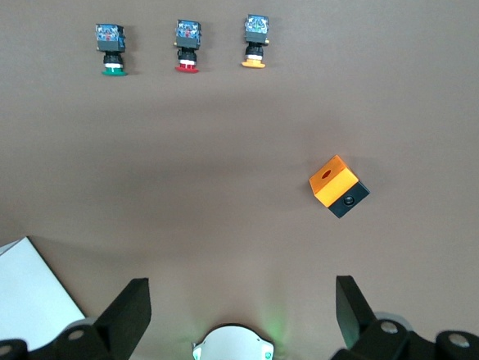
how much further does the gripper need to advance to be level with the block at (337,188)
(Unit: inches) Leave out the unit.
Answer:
14.5
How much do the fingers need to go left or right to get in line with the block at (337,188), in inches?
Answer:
right by 5.4
